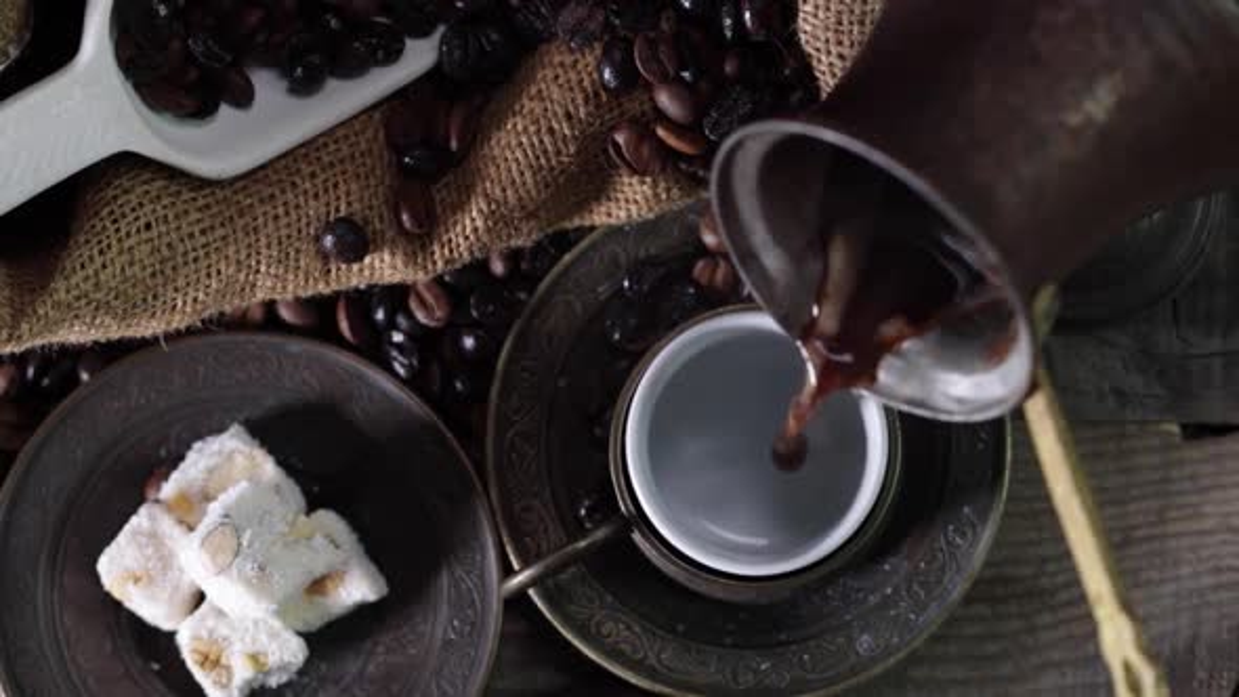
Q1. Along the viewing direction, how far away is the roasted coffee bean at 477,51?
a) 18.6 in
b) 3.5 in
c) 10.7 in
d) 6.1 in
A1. a

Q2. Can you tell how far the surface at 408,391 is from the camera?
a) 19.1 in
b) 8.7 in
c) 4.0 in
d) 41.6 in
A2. a

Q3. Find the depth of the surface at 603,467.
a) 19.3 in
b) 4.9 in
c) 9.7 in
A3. a

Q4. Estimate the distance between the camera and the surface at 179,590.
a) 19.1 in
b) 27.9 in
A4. a

